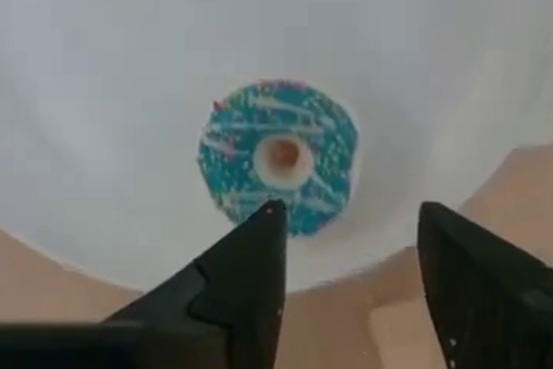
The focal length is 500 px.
Which side edge of the image is the white plate near (65, 8) not close to, left or right? right
Which side edge of the image is the white plate near (65, 8) not close to, left or right? right
